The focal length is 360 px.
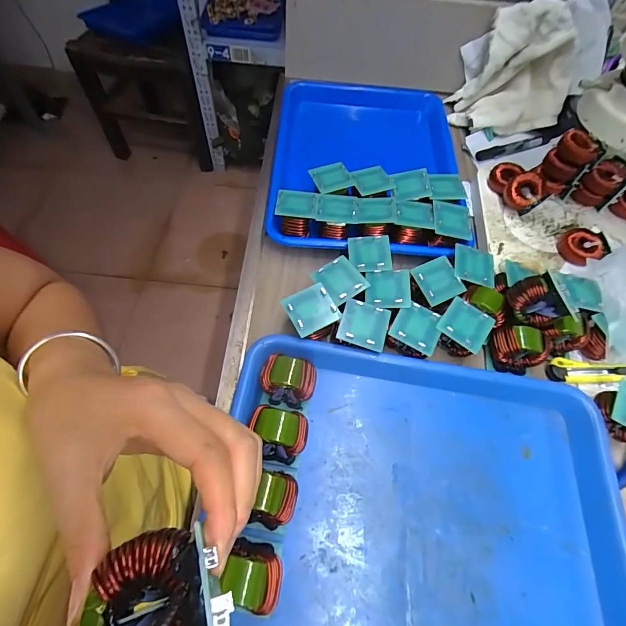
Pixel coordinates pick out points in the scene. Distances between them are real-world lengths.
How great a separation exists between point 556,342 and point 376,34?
65.1 cm

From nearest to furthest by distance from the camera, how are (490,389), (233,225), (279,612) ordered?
(279,612) → (490,389) → (233,225)

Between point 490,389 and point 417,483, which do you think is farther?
point 490,389

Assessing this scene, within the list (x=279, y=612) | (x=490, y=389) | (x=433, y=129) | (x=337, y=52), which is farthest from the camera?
(x=337, y=52)

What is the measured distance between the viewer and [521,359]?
0.37m

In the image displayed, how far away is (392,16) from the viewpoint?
0.63 m

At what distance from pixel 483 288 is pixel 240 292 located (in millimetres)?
264

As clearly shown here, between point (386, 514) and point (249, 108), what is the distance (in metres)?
1.55

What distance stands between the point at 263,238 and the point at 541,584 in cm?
42.2

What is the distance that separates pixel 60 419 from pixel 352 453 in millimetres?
235

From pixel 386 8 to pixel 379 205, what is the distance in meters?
0.41

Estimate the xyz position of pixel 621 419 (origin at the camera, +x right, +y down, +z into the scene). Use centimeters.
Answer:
(27.0, 9.3, 31.8)

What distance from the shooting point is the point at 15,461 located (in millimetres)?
206

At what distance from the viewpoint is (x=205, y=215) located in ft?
4.86

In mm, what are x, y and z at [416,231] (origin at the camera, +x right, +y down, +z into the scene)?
(119, -93, 418)

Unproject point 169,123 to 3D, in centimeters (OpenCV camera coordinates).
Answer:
(-59.2, -78.6, 150.5)

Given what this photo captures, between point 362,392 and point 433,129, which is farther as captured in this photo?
point 433,129

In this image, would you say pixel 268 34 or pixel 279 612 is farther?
pixel 268 34

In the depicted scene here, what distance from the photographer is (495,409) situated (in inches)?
13.99

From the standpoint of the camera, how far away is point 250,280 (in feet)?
1.39

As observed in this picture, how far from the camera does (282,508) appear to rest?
265mm

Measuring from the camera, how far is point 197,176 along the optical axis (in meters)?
1.61

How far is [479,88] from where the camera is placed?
560 mm
